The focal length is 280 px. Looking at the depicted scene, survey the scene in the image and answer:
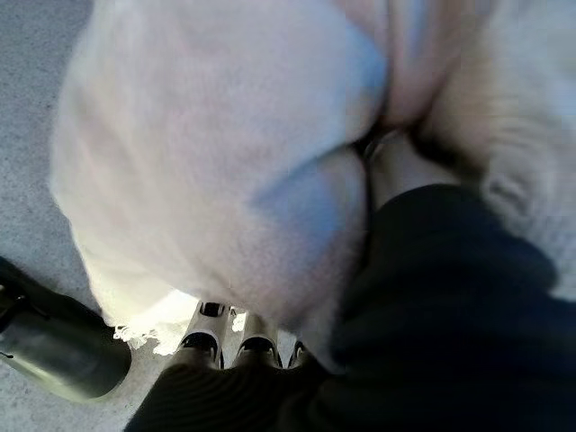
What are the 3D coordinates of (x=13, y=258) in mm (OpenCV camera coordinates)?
(-266, 36, 266)

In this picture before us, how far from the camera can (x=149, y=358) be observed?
0.28 metres

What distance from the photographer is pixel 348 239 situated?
0.07 m

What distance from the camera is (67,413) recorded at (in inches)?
9.91

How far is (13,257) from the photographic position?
0.27m

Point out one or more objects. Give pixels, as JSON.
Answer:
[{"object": "cushion", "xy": [226, 153]}]

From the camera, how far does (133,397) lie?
0.894 feet

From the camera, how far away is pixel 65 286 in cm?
27.1

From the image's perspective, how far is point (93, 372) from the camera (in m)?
0.25

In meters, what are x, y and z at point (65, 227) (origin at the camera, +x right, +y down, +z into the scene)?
(-0.231, 0.006, 0.288)

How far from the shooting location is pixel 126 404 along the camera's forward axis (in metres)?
0.27
